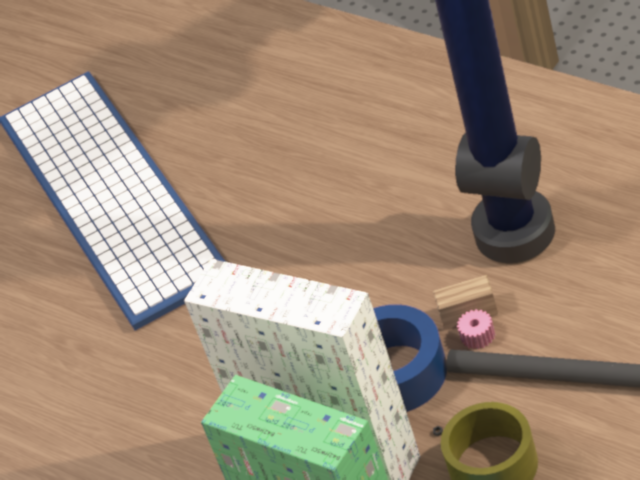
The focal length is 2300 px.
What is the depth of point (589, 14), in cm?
421.1
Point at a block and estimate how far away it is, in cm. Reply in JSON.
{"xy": [464, 300], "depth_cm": 248.4}
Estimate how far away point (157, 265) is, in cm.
265.5
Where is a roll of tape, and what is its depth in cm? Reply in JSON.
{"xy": [488, 426], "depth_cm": 238.4}
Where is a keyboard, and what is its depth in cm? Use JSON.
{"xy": [112, 198], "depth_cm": 275.1}
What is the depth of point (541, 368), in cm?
241.4
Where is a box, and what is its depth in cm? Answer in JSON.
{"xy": [304, 348], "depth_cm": 222.9}
